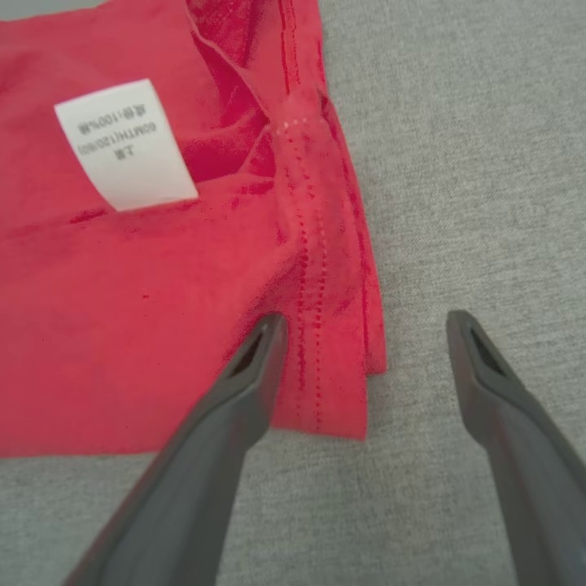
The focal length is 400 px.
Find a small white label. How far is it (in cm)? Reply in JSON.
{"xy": [114, 119], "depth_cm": 10.5}
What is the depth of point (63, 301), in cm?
13.6
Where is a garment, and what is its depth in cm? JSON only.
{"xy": [42, 314], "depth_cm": 13.5}
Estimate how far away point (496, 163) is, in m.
0.14
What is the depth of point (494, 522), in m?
0.11
